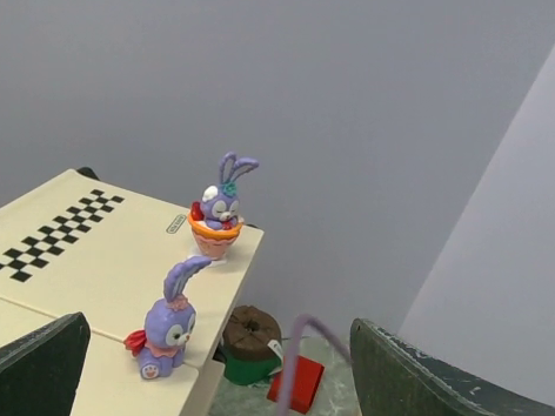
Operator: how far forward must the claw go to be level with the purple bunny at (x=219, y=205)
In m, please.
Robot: 0.22 m.
